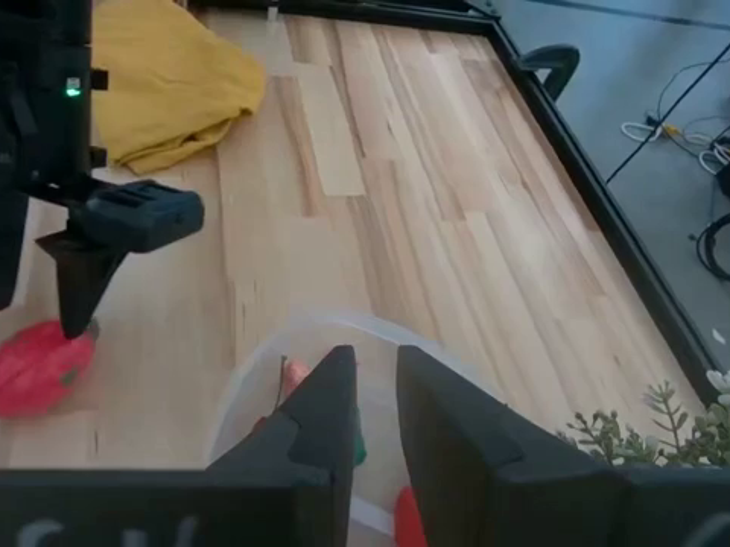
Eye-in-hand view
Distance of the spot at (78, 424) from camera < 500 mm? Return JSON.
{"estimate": true}
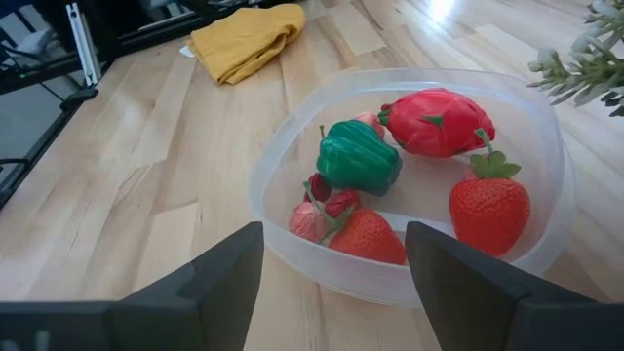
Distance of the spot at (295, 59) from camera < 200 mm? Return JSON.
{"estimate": false}
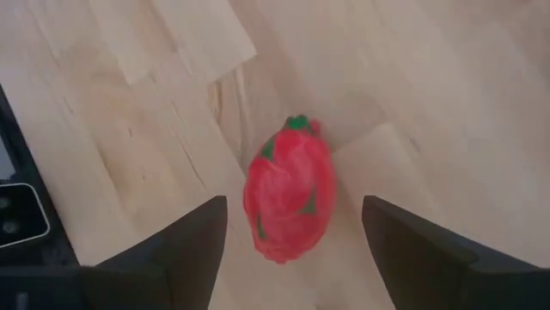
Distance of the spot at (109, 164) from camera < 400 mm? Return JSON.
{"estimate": true}
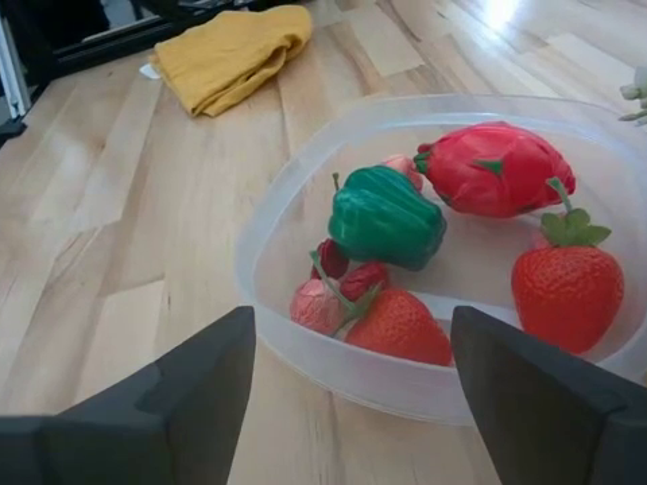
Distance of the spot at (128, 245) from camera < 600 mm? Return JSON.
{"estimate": true}
